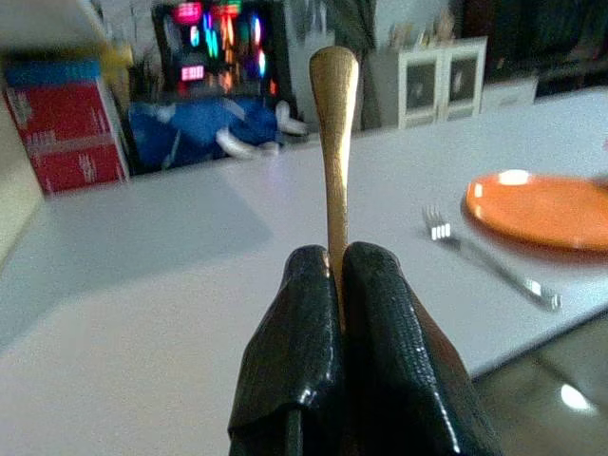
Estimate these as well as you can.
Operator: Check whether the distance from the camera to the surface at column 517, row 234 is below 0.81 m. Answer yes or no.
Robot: Yes.
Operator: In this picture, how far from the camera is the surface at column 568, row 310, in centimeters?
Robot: 33.1 cm.
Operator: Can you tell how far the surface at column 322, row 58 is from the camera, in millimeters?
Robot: 130 mm.
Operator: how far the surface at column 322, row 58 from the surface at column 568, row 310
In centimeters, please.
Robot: 32.4 cm.
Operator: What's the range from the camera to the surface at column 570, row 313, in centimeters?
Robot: 32.7 cm.
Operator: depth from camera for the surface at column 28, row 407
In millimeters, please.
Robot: 278 mm.
